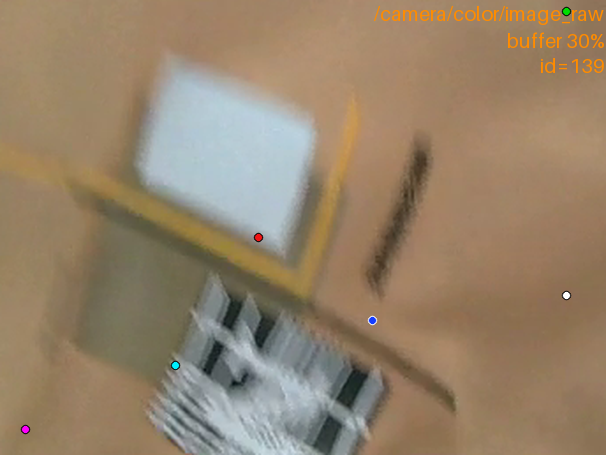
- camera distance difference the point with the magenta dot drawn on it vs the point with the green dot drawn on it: 132 mm
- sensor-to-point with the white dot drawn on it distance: 185 mm
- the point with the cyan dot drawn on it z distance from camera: 255 mm
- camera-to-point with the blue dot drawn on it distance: 216 mm
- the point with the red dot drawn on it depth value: 233 mm
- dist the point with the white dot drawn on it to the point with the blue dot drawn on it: 61 mm
